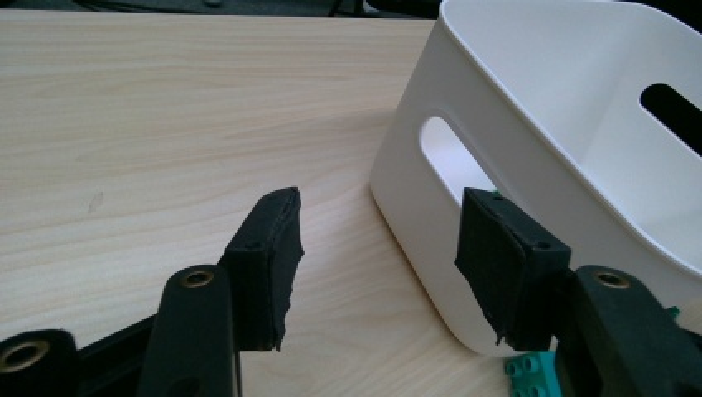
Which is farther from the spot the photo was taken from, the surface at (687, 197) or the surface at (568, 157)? The surface at (687, 197).
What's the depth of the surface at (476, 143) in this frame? 17.1 cm.
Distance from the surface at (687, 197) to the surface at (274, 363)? 35.4 cm.
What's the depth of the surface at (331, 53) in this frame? 39.4 cm.
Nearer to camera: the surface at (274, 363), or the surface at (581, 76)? The surface at (274, 363).
